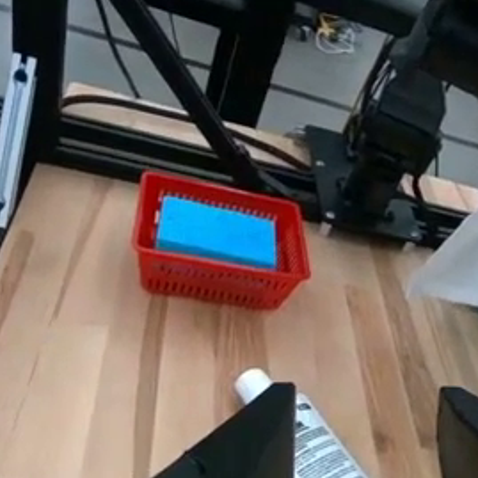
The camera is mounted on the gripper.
(1) What's the biggest dimension of the blue rectangular sponge @ (203, 230) (centimeters)?
Solution: 10.4 cm.
(2) I want to know how far the red basket @ (180, 274) is from the blue rectangular sponge @ (203, 230). [centimeters]
Solution: 4.5 cm.
